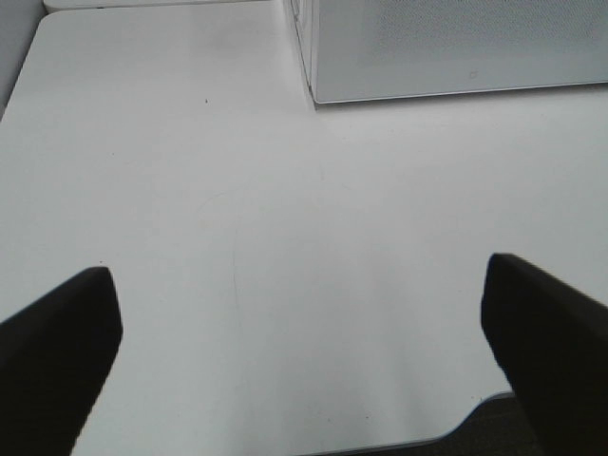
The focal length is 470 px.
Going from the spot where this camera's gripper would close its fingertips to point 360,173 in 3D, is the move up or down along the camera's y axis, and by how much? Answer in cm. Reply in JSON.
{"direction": "up", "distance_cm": 6.7}

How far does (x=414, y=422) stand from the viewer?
1.081ft

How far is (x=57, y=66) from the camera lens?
0.600 meters

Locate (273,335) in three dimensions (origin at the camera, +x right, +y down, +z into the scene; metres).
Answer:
(-0.023, 0.101, 0.369)

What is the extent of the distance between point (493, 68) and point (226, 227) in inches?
13.53

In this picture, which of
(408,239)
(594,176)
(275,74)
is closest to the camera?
(408,239)

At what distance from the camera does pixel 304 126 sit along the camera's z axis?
0.529 m

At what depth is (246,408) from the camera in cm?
33.5

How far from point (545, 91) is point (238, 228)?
408 millimetres

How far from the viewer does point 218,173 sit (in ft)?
1.583

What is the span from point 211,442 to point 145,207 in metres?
0.225

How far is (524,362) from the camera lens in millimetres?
105

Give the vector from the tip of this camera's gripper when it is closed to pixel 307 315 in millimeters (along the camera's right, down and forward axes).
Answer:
(4, 57, 260)

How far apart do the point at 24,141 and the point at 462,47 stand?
481mm

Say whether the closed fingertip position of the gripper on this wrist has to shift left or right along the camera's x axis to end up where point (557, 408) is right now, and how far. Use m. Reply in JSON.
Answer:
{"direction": "right", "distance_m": 0.051}

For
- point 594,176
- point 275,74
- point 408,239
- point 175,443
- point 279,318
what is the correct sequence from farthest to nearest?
point 275,74
point 594,176
point 408,239
point 279,318
point 175,443

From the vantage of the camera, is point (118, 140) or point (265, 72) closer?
point (118, 140)

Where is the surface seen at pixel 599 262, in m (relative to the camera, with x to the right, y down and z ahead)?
(0.260, 0.048, 0.413)

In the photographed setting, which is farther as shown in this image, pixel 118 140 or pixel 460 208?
pixel 118 140

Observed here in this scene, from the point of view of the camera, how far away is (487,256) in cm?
41.8

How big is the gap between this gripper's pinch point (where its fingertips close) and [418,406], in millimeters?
256

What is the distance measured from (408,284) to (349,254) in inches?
2.25

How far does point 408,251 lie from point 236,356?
17.6 centimetres

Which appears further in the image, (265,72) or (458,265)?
(265,72)

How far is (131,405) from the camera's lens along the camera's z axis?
33.7 cm

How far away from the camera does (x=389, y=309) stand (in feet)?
1.261

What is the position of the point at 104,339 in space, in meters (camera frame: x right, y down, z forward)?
(-0.047, 0.032, 0.113)
